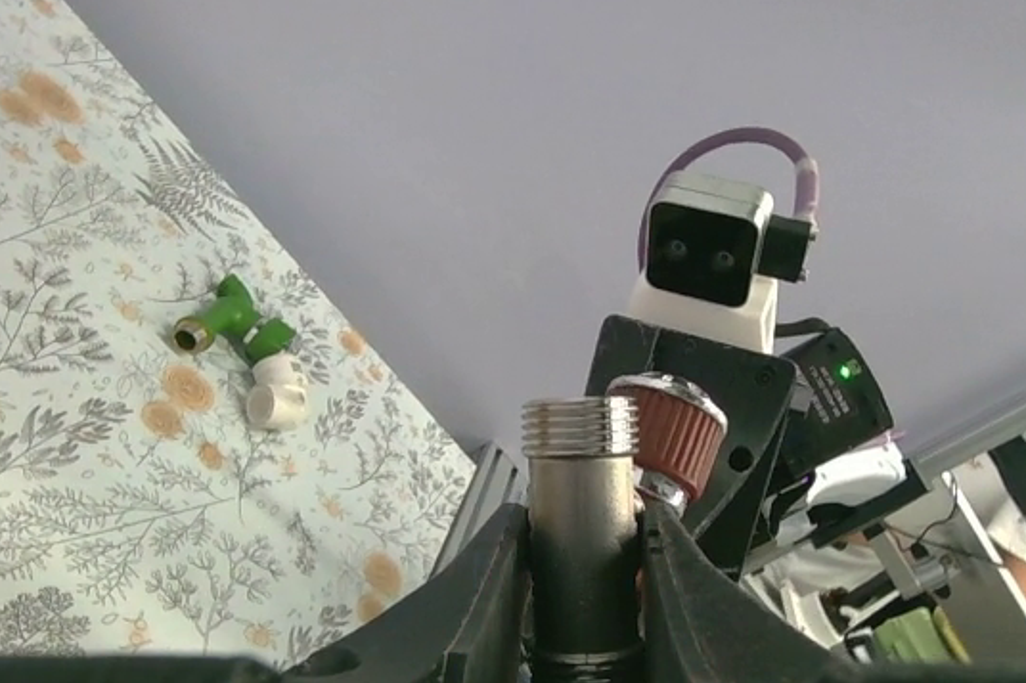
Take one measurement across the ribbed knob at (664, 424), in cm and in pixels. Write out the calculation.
True span ≈ 3.7 cm
Edge pixels: (608, 387), (717, 459)
Apparent span = √((717 − 608)² + (459 − 387)²) = 131 px
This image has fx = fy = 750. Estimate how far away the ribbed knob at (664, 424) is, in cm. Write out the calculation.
Depth = focal length × true span / apparent span = 750 × 3.7 / 131 = 21.2 cm
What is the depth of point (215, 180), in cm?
69.9
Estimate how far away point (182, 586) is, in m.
0.444
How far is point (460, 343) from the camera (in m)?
0.828
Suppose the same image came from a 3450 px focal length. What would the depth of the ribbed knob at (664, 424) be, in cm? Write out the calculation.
Depth = focal length × true span / apparent span = 3450 × 3.7 / 131 = 97.4 cm
